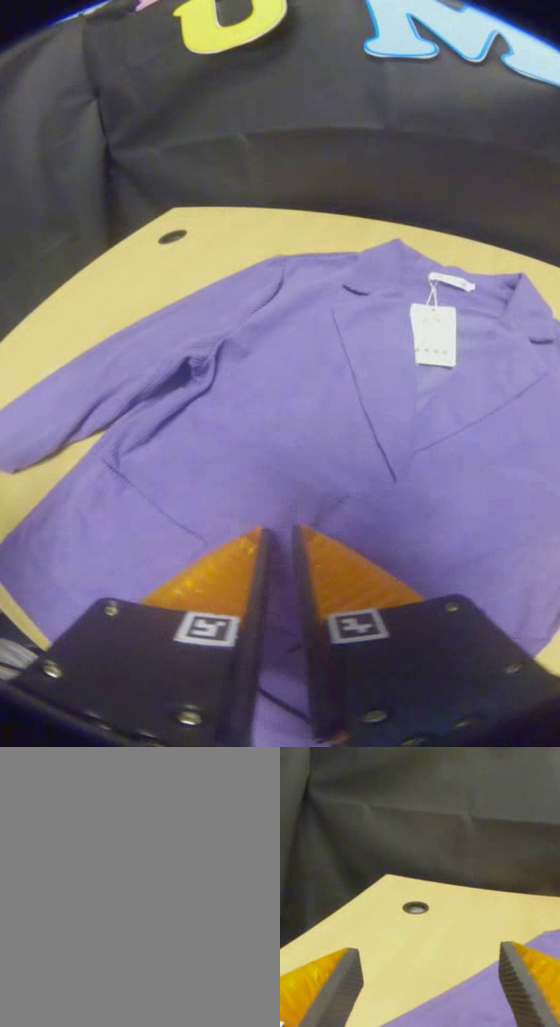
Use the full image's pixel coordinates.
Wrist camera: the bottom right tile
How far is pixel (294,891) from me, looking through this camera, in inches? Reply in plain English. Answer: In camera coordinates, pixel (294,891) has a depth of 44.5 inches.
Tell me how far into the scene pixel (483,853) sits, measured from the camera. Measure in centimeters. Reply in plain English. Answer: Relative to the camera, pixel (483,853) sits at a depth of 85.0 centimeters.
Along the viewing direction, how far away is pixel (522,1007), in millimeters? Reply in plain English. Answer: The depth of pixel (522,1007) is 113 millimeters.
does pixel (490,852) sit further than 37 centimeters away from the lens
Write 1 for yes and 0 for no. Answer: 1
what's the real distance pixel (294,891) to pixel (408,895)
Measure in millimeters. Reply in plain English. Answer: The real-world distance between pixel (294,891) and pixel (408,895) is approximately 584 millimeters.
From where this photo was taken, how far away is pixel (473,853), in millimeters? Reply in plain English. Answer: The depth of pixel (473,853) is 863 millimeters.
